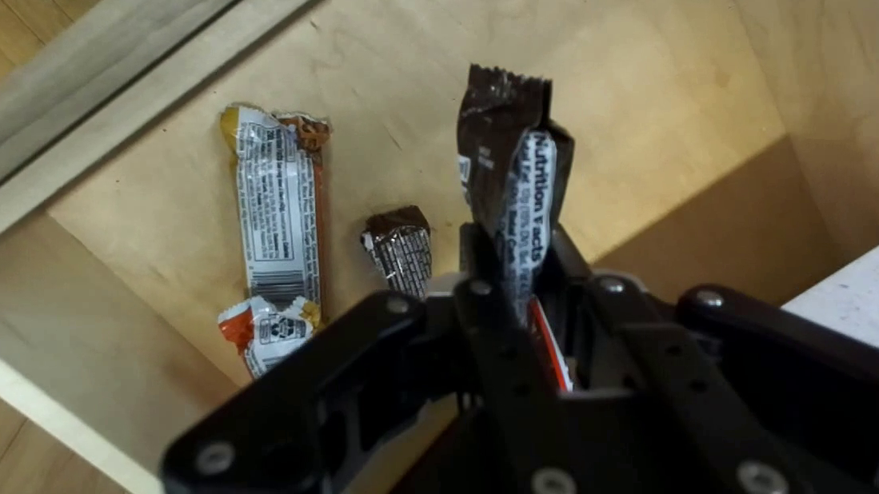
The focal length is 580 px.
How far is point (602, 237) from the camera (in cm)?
33.8
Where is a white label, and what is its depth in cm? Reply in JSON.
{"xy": [276, 165], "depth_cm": 27.2}
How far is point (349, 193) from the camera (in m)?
0.307
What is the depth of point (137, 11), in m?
0.162
